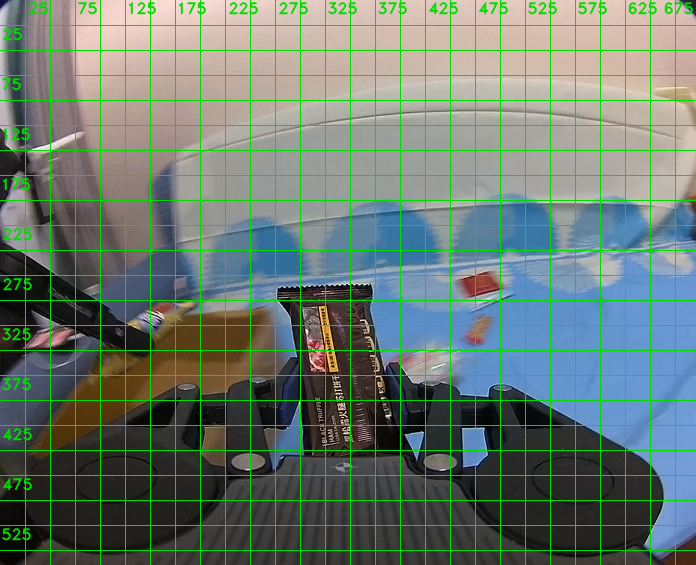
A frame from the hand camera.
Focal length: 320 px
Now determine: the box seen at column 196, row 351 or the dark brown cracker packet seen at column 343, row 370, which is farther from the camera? The box
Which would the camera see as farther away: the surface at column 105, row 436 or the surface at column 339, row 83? The surface at column 339, row 83
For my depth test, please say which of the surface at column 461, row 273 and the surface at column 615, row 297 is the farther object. The surface at column 461, row 273
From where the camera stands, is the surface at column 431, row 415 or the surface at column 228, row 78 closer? The surface at column 431, row 415
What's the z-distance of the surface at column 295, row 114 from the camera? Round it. 67 centimeters
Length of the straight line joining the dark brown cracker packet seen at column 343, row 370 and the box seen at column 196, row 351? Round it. 51 centimeters
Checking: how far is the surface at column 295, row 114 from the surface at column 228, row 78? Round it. 31 centimeters
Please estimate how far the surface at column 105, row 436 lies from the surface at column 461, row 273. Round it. 69 centimeters
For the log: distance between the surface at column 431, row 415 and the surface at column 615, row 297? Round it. 62 centimeters
